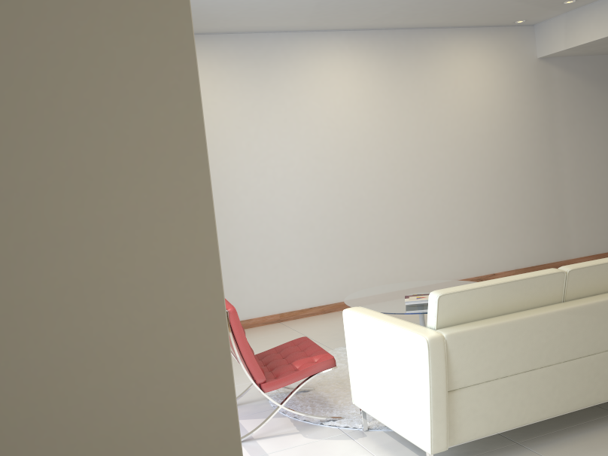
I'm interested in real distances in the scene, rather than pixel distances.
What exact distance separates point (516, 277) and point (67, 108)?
108 inches

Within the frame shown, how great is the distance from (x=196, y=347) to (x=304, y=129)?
6.39 metres

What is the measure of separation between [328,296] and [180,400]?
6.46 meters

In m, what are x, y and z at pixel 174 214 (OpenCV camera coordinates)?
(-0.22, -0.02, 1.16)

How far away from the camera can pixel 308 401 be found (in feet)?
15.2

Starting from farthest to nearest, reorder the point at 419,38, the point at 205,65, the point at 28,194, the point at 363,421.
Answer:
the point at 419,38 → the point at 205,65 → the point at 363,421 → the point at 28,194

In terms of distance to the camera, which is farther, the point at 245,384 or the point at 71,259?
the point at 245,384

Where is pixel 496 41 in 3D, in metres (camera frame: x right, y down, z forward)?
(2.43, -2.35, 8.30)

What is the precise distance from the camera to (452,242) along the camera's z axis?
321 inches

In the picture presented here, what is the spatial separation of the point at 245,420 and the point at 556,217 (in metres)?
5.80

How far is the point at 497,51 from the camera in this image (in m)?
8.31

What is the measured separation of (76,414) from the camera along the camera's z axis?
1.11m

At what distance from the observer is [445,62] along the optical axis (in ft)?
26.4

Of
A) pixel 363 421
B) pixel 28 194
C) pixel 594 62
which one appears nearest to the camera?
pixel 28 194

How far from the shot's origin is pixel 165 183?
3.77 ft

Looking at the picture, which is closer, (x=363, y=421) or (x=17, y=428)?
(x=17, y=428)

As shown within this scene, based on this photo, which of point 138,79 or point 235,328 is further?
point 235,328

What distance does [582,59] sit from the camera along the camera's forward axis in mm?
8790

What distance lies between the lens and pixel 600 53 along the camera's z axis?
8694mm

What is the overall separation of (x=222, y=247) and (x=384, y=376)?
3.83m

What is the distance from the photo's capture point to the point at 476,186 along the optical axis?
27.1 feet

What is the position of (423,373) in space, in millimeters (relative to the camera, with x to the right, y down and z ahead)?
(564, 687, 3177)

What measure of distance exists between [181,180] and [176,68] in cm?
19
